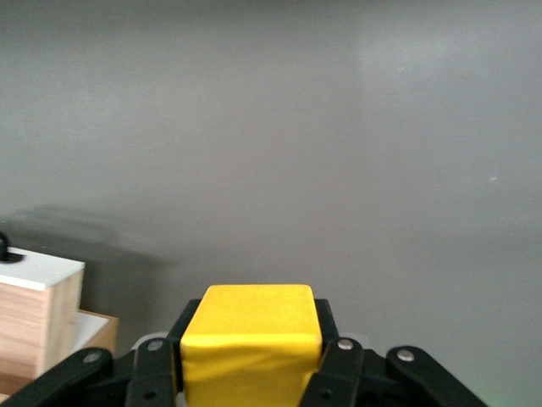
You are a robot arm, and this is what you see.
distant one of the point at (41, 283), the point at (527, 36): point at (527, 36)
distant one of the point at (69, 287), the point at (53, 108): point at (53, 108)
distant one of the point at (346, 60), the point at (138, 345): point at (346, 60)
viewer distance to the point at (505, 97) (millimeters): 504
